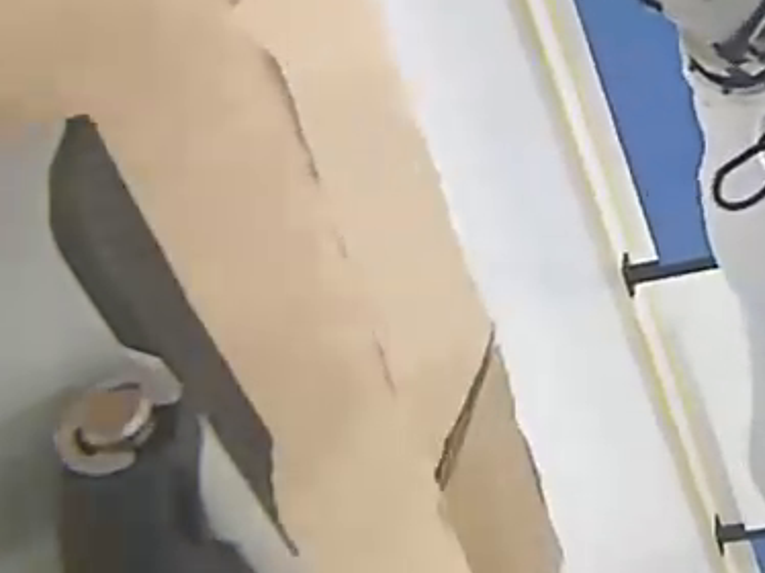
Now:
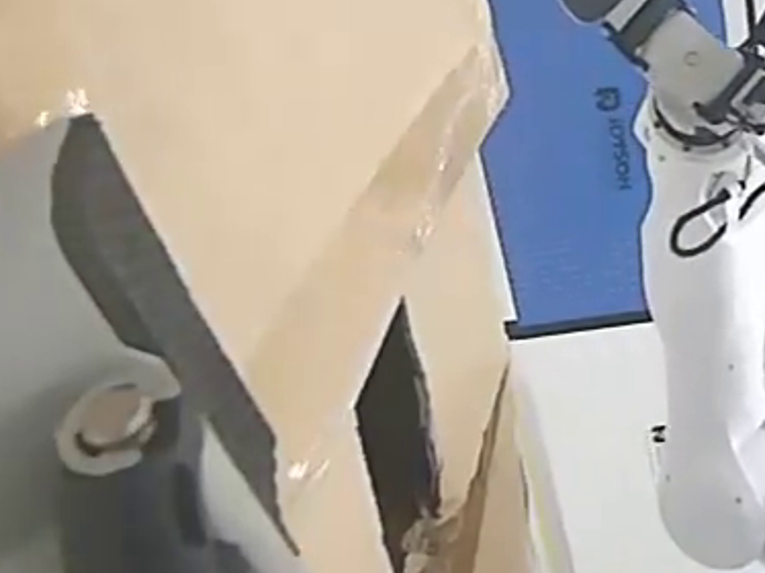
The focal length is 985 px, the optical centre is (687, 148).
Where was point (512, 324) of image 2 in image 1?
[642, 265]
